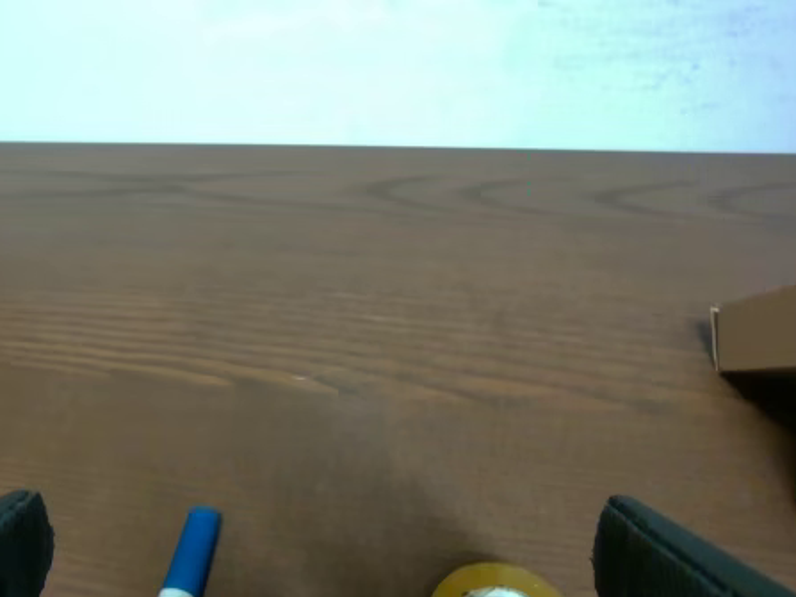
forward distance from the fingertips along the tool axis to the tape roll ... 81 millimetres
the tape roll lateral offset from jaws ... right by 68 millimetres
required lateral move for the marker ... left
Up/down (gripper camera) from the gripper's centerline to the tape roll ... down
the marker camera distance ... 231 millimetres
